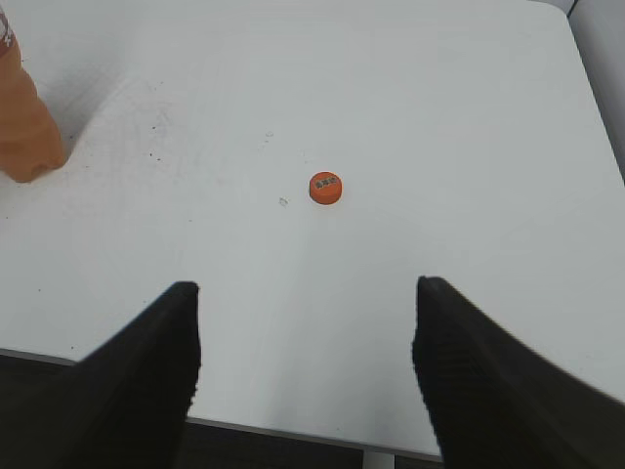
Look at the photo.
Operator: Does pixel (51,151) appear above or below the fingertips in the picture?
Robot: above
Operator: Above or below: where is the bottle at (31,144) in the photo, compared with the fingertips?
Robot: above
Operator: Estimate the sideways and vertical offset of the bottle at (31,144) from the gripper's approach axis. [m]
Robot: left by 0.217 and down by 0.034
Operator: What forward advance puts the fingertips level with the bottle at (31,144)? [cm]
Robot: 28.3
